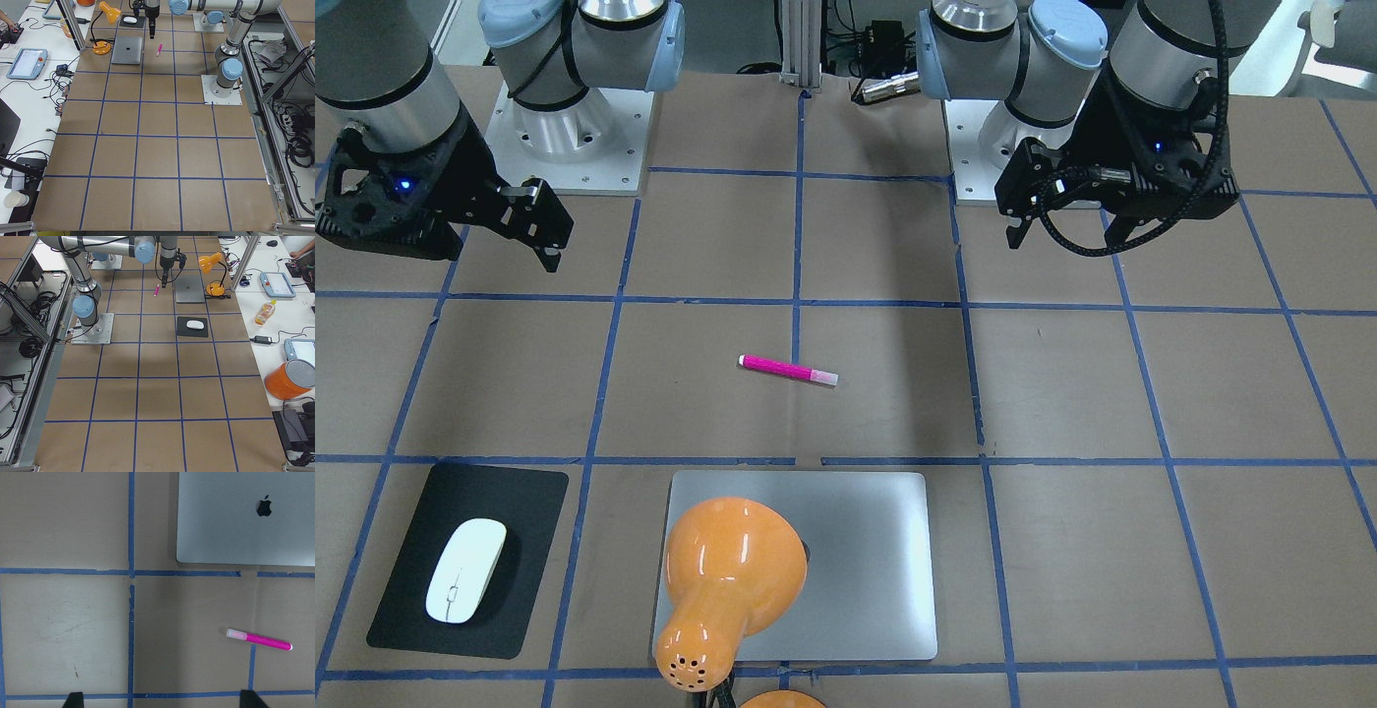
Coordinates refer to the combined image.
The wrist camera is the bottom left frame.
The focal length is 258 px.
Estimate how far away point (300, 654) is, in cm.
52.1
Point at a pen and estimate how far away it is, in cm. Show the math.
Location: (258, 639)
Opposite edges: (226, 632), (292, 647)
Size in the image = sqrt((292 - 226)**2 + (647 - 632)**2) = 68 px
Actual size ~ 13.7 cm
Depth = focal length * actual size / size in the image = 258 * 13.7 / 68 = 52.0 cm
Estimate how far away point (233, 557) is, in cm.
47.1
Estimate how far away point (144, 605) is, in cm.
48.3
